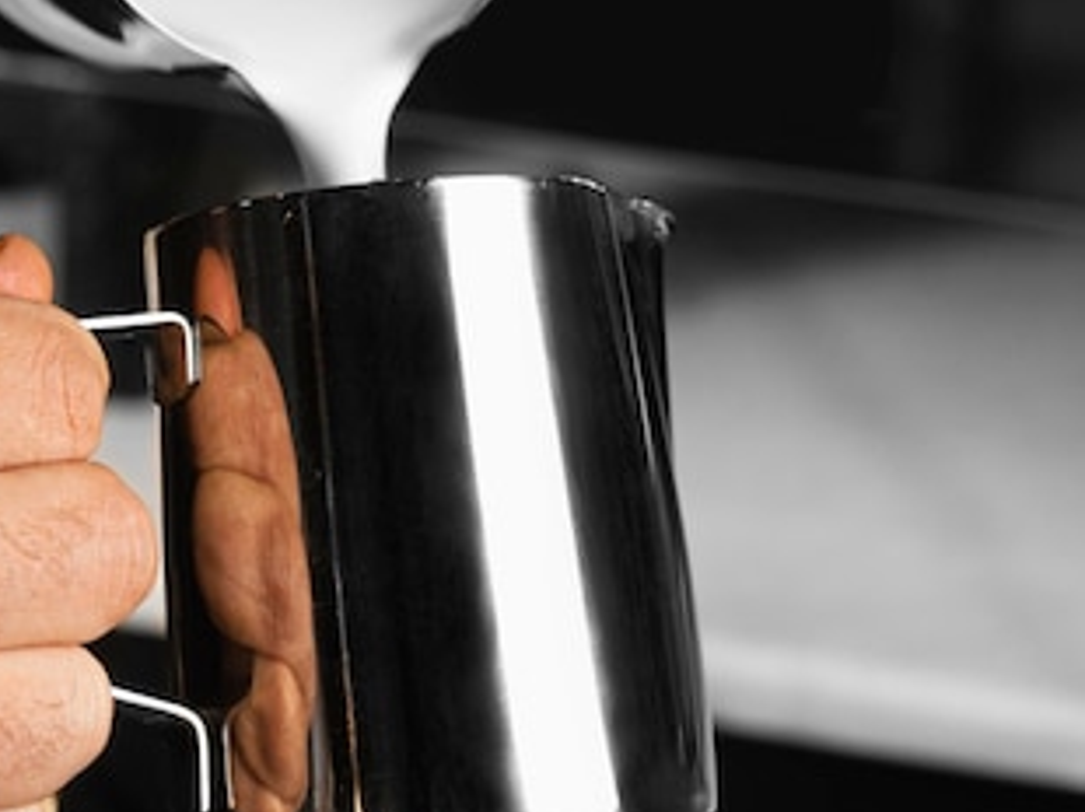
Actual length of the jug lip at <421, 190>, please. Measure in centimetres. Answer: Approximately 6.5 centimetres
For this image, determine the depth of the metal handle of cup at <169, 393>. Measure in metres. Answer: Approximately 0.727 metres
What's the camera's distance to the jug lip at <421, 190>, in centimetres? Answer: Approximately 71.0 centimetres
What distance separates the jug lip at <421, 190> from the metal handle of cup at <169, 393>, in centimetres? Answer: Approximately 4.5 centimetres
